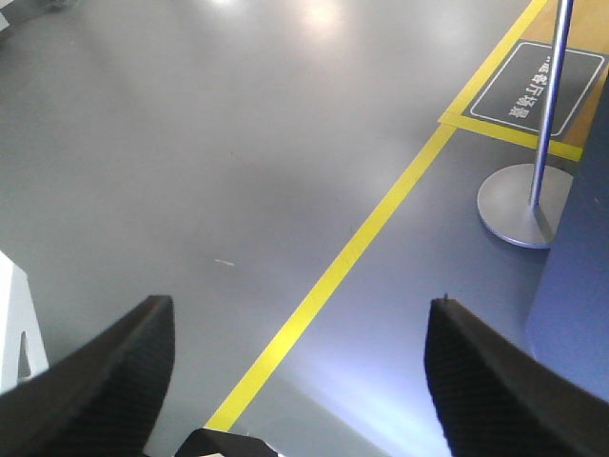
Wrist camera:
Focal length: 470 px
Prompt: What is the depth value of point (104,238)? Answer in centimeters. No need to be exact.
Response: 157 centimeters

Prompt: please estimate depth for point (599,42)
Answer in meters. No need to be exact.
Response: 1.58 meters

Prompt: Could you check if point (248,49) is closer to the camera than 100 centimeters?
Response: No

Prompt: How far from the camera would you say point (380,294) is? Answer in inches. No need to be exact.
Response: 47 inches

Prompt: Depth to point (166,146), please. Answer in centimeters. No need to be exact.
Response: 181 centimeters

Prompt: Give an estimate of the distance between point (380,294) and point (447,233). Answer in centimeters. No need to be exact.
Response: 25 centimeters

